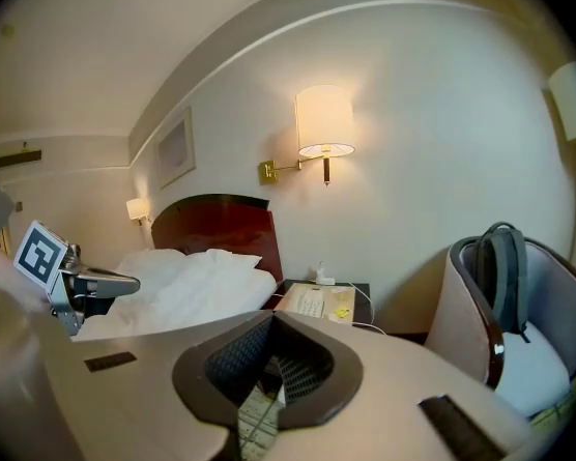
how far is the surface at (150, 152) from the surface at (316, 185) in real life
Roughly is fine.
=> Between the surface at (316, 185) and the surface at (150, 152), the distance is 2.13 m.
Roughly how far is the surface at (353, 179) from the surface at (160, 192) in the actual scene? Roughly is fine.
=> distance from the surface at (353, 179) to the surface at (160, 192) is roughly 1.99 m
Distance of the surface at (150, 152) from the lens? Roughly is fine.
=> The surface at (150, 152) sits 1.43 m from the camera.
